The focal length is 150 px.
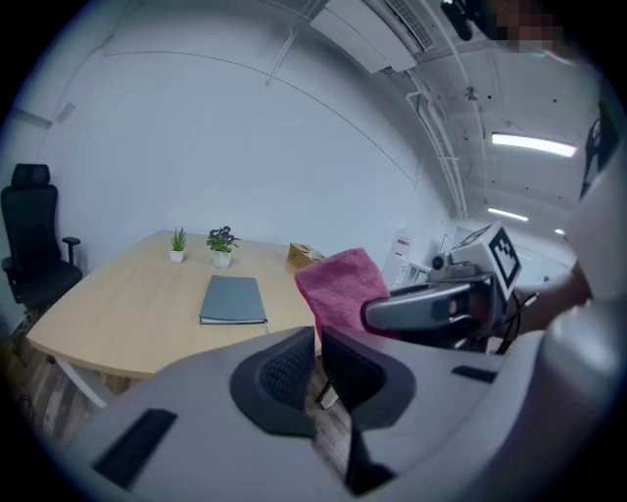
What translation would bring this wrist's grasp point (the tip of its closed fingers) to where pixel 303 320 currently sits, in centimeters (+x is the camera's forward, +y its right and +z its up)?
(26.7, -3.6, -13.4)

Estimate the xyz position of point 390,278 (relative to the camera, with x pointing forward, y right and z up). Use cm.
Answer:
(217.9, 122.5, -44.6)

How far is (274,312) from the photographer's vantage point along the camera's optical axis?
1.240 ft

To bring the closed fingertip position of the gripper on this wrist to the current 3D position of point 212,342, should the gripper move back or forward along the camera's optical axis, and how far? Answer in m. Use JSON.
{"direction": "forward", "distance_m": 0.112}

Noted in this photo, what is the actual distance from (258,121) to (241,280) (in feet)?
3.955

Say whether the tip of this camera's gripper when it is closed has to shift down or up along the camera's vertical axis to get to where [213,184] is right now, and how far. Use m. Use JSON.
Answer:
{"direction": "up", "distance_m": 0.530}

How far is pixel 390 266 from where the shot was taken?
7.143ft

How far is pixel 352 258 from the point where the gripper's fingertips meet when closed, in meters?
0.059

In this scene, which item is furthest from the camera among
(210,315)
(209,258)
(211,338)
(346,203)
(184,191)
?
(346,203)

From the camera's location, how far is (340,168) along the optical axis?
1359mm

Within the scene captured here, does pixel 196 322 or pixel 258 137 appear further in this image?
pixel 258 137

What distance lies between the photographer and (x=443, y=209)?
3094 millimetres

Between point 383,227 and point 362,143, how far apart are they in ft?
3.675

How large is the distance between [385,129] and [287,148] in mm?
1470

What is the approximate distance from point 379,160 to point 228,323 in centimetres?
211.5

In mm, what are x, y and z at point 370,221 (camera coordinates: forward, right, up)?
(1765, 718, 378)

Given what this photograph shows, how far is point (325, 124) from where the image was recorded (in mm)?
1146

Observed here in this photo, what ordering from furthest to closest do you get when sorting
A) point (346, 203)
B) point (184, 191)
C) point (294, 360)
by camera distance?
point (346, 203) → point (184, 191) → point (294, 360)

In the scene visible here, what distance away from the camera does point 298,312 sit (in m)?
0.406

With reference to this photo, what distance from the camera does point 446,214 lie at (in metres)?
3.296

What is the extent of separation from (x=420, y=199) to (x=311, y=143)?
235.0 cm

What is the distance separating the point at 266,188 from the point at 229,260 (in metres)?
0.761

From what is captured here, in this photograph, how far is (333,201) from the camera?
1.419 metres

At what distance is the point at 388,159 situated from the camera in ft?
5.487

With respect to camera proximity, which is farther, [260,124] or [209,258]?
[260,124]

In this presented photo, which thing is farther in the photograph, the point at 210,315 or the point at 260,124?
the point at 260,124

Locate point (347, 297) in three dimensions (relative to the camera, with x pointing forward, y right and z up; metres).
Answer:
(0.124, 0.030, -0.041)
